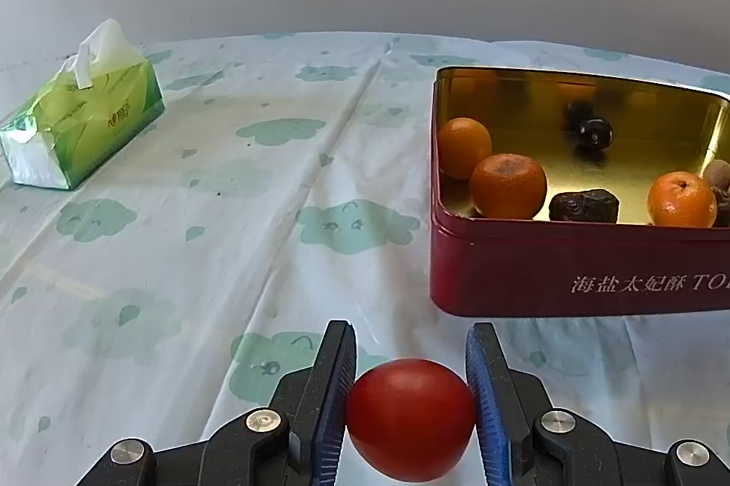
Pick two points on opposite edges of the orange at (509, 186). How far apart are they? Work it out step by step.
True size ≈ 4.1 cm
Edge pixels: (469, 186), (546, 186)
Size in pixels = 546 - 469 = 77 px
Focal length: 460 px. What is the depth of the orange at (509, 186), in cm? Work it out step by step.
Depth = focal length * true size / size in pixels = 460 * 4.1 / 77 = 24.5 cm
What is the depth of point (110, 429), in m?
0.140
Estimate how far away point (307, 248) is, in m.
0.230
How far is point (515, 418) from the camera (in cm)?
8.1
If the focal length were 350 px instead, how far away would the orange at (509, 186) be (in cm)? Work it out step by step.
Depth = focal length * true size / size in pixels = 350 * 4.1 / 77 = 18.6 cm
